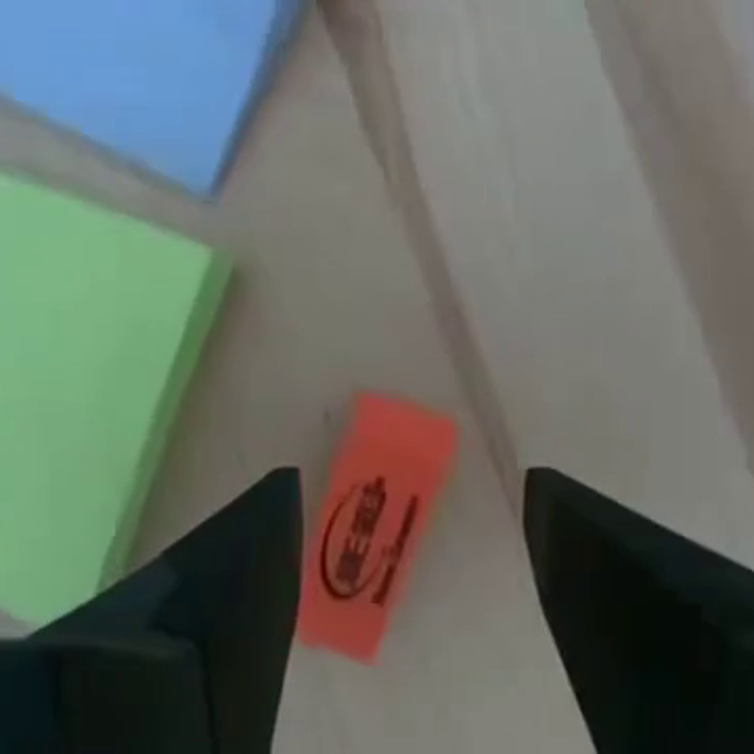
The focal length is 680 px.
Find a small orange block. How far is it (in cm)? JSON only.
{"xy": [375, 530], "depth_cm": 12.9}
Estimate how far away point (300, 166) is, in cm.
13.2
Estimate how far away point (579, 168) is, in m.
0.13
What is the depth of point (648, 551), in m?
0.07
